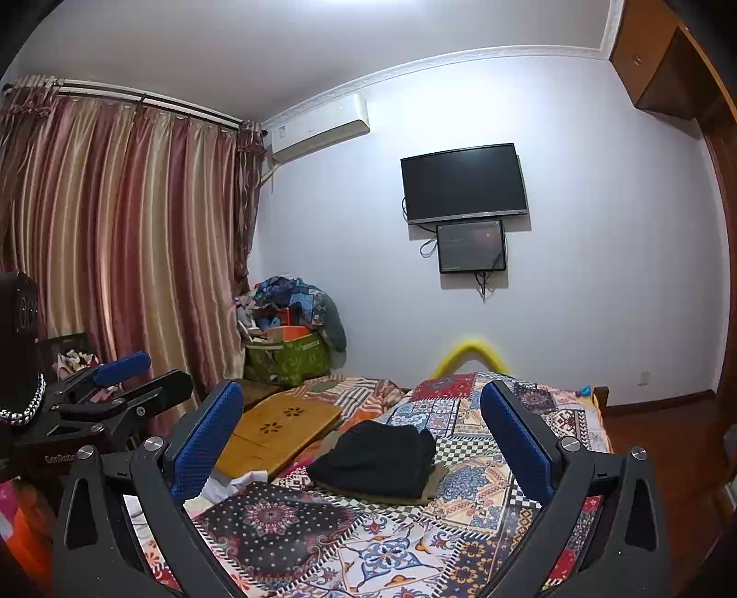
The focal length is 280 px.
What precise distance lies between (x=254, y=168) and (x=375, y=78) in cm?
126.4

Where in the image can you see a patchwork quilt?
[461, 506]

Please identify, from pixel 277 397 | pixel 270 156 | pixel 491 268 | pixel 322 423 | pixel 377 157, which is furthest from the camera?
pixel 270 156

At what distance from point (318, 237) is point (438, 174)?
38.51 inches

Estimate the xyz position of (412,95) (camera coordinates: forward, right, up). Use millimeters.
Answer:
(1572, 374, 1478)

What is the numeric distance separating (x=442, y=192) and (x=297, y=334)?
1.27 m

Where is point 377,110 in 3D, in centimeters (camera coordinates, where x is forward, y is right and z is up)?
(170.8, 13.3, 141.5)

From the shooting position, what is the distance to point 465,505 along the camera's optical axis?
406 millimetres

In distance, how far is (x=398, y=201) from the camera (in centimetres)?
175.1

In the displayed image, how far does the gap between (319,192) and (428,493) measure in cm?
203.1

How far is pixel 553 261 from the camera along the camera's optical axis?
135.2 centimetres

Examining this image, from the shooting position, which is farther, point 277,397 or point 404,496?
point 277,397

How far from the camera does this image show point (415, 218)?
1.64m

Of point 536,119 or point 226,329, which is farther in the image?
point 226,329

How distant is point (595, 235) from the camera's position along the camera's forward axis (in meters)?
1.20

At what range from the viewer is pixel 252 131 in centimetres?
203.7

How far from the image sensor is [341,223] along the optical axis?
1.96m

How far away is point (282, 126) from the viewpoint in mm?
1952
